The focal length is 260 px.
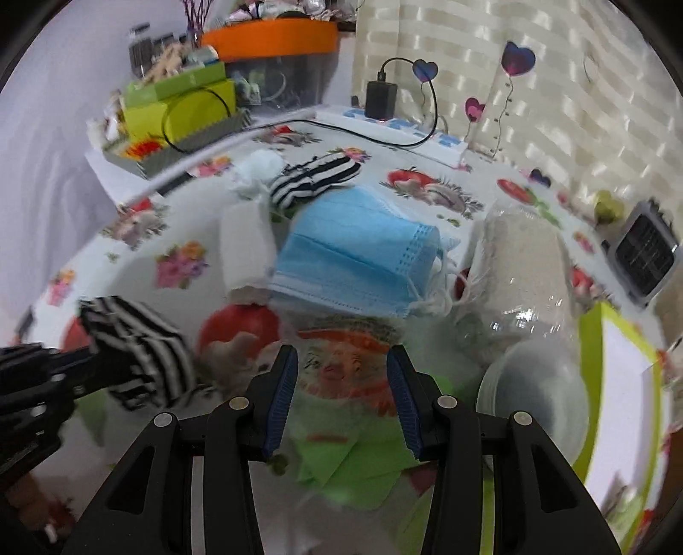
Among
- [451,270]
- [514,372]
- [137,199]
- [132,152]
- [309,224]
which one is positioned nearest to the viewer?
[514,372]

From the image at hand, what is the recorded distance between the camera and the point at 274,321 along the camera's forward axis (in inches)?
6.55

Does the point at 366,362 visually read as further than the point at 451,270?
No

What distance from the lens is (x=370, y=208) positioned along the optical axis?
0.133m

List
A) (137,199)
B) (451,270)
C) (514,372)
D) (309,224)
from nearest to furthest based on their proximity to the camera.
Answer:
(514,372) < (309,224) < (451,270) < (137,199)

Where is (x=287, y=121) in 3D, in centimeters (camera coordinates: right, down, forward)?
(-9.6, -30.0, 40.4)

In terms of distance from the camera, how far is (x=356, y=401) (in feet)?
0.398

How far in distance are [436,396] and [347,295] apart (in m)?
0.063

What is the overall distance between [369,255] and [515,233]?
111 millimetres

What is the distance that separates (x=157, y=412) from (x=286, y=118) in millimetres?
516

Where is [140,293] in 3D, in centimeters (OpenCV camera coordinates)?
(-16.4, 0.6, 17.1)

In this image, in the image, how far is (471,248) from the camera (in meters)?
0.220

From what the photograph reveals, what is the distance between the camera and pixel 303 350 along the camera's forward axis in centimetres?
13.7

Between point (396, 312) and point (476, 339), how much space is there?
0.055 metres

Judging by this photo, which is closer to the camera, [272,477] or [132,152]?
[272,477]

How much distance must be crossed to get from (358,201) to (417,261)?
0.156ft

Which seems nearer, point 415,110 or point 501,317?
point 501,317

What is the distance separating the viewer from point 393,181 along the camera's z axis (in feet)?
0.923

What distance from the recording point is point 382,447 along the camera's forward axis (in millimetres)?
119

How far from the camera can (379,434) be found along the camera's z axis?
12.1 centimetres

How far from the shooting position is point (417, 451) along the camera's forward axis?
65mm

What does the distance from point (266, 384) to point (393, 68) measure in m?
0.530

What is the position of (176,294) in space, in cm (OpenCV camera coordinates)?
(-12.4, 0.6, 17.3)
